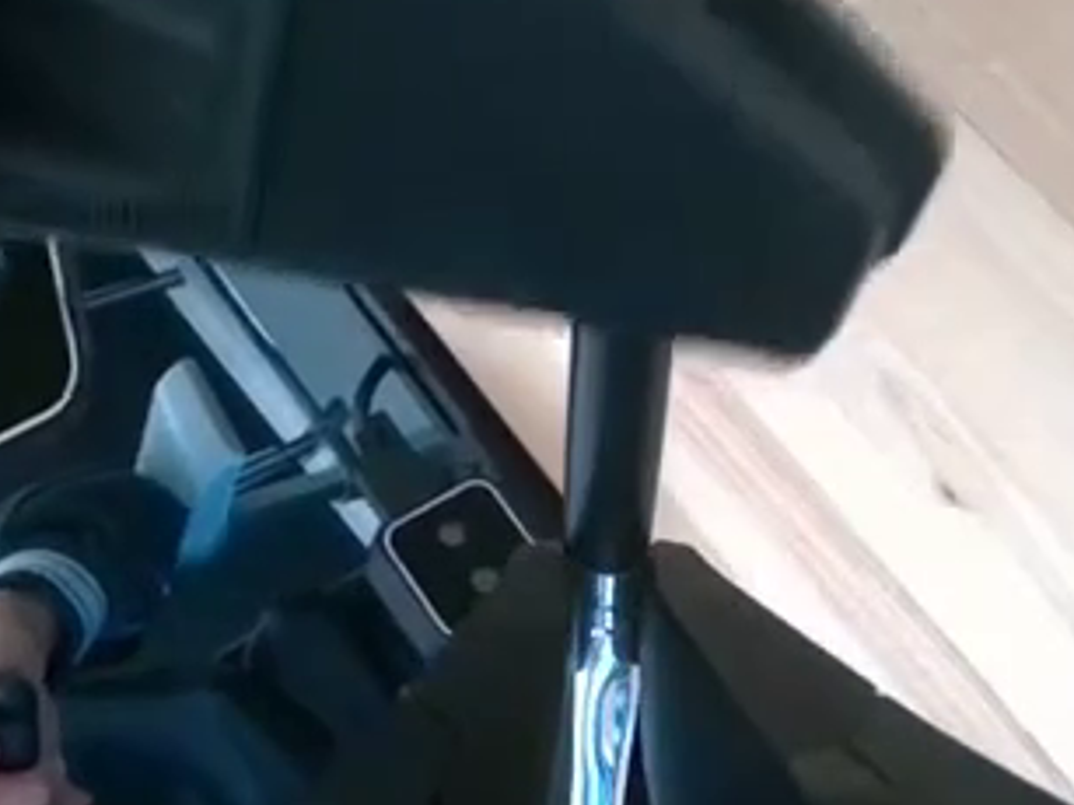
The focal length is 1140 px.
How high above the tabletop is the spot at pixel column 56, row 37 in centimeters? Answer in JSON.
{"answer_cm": 17.4}
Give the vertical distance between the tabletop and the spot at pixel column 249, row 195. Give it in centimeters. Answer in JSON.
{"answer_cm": 16.9}
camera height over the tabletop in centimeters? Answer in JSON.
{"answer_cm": 20.1}
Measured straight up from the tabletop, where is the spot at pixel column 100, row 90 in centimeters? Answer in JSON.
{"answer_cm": 17.3}
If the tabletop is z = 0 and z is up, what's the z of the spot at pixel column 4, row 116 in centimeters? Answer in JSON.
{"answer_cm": 17.6}
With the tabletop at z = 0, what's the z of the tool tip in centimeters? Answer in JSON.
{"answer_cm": 13.9}
